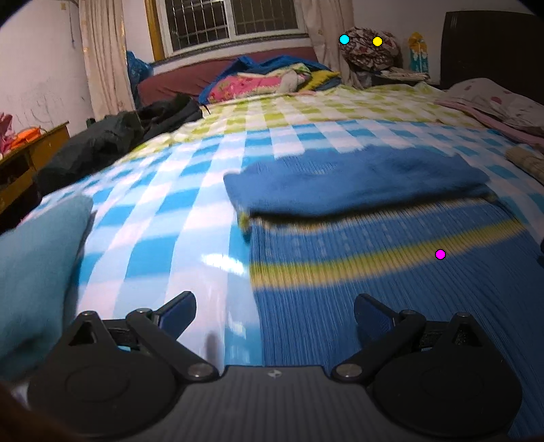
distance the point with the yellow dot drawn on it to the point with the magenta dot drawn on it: 202.0 centimetres
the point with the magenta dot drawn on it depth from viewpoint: 19.2 centimetres
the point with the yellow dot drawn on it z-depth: 138.4 centimetres
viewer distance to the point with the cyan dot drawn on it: 151.9 centimetres
